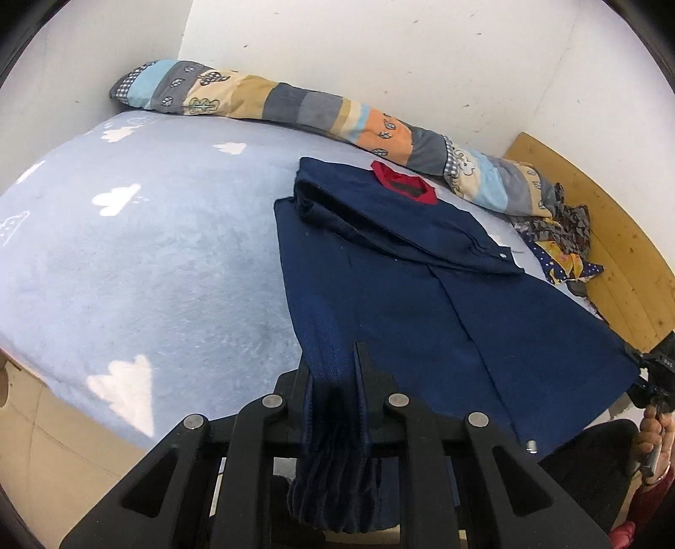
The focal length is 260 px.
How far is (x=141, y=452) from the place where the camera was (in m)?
0.129

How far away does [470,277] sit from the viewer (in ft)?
1.309

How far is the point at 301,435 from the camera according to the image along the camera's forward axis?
68 millimetres

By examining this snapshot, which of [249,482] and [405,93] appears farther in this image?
[405,93]

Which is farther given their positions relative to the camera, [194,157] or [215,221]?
[194,157]

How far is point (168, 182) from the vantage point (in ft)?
1.167

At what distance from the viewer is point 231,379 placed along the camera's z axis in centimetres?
20.3

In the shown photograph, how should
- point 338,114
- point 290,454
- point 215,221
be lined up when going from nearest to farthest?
1. point 290,454
2. point 215,221
3. point 338,114

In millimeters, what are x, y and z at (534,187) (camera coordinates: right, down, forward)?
(780, -372, 751)

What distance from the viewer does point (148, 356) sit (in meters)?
0.185

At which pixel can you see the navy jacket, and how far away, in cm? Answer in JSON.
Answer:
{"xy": [422, 304], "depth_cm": 32.2}

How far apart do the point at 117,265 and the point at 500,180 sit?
111.8 cm

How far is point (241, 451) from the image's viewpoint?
0.181ft

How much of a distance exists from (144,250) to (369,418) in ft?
1.028

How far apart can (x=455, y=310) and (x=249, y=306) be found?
0.860 feet

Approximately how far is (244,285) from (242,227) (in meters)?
0.102

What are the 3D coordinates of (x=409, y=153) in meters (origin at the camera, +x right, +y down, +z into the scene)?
(0.241, -0.417, 0.743)

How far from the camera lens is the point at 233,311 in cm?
24.7
